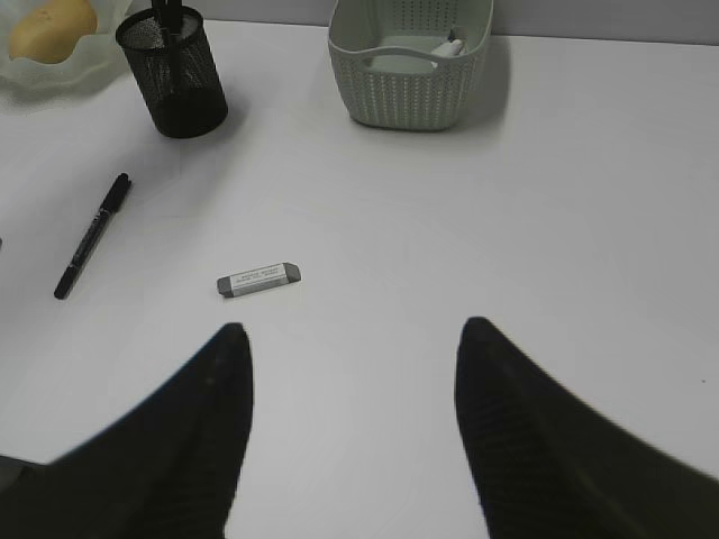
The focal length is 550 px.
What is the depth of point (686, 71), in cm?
57.8
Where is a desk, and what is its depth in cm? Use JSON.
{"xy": [584, 225], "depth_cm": 45.7}
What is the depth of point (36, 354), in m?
0.414
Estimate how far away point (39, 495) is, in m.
0.063
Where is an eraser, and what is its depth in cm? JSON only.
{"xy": [260, 280], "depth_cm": 43.1}
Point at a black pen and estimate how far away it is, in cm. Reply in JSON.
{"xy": [91, 236], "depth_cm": 47.9}
